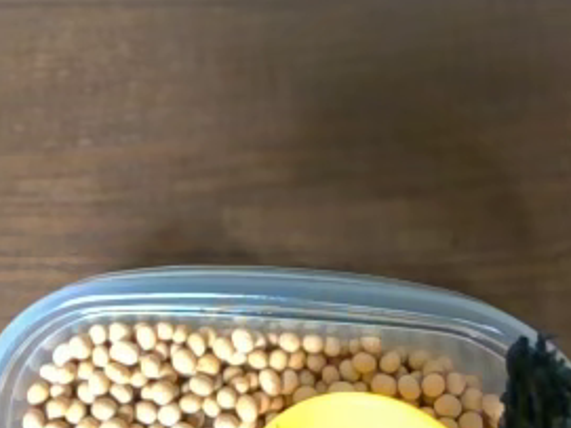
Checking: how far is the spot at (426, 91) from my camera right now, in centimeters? 27.0 centimeters
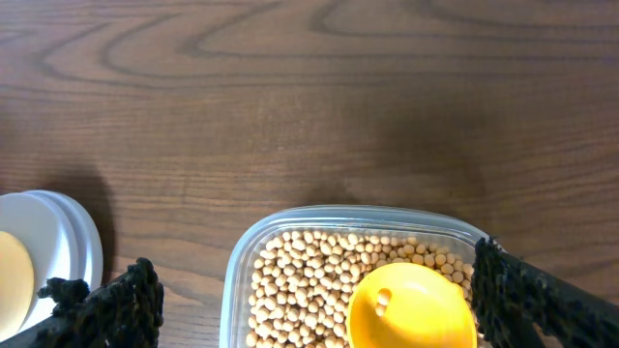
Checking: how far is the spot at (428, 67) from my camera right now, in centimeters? 26.8 centimeters
